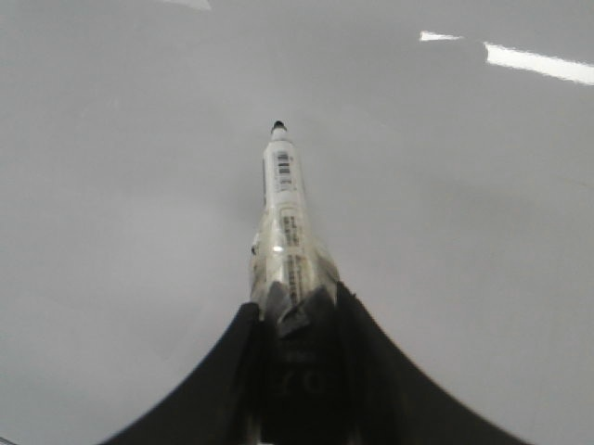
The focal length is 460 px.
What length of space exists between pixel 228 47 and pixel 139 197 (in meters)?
0.111

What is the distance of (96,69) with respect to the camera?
0.909 ft

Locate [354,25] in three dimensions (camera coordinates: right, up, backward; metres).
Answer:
(0.029, 0.091, -0.225)

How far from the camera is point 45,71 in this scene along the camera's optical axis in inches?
11.32

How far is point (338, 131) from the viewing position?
0.246 metres

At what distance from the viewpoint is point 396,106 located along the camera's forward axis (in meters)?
0.234

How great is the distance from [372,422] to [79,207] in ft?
0.957

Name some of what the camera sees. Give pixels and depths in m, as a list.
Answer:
- large glossy pale grey whiteboard (122,185): 0.295 m
- white-barrelled marker pen (285,218): 0.135 m

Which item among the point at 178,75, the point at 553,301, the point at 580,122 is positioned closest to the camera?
the point at 580,122

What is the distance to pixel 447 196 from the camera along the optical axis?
0.784ft

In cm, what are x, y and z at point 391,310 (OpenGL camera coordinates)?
(5.6, -5.7, -26.5)

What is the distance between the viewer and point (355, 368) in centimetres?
8.4

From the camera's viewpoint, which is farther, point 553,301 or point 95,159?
point 95,159

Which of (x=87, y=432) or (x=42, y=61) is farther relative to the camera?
(x=87, y=432)

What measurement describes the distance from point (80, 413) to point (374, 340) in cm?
37.5

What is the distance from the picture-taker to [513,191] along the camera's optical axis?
0.753 feet

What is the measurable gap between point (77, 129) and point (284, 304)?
0.791ft

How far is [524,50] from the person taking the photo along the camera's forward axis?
0.208 metres
